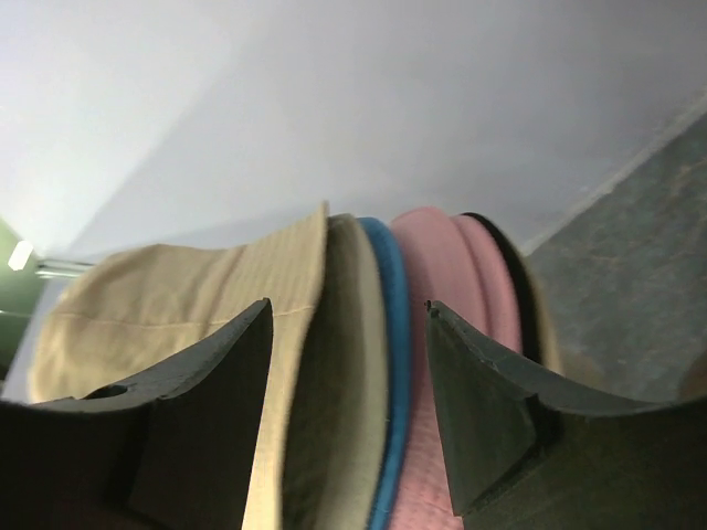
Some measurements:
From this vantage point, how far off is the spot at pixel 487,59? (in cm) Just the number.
42.7
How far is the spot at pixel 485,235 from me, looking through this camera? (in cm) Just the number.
25.3
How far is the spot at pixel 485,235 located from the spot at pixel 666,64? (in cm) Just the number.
33.9
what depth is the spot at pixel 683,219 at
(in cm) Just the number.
46.9
